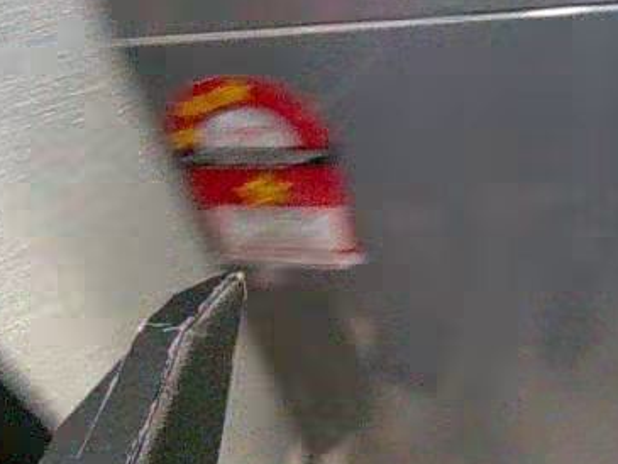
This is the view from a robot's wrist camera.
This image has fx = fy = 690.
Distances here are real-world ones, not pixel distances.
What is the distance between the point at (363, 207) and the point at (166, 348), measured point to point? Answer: 234 mm.
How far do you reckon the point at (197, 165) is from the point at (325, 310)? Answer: 112 mm.
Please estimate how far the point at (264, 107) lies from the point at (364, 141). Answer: 44 mm.
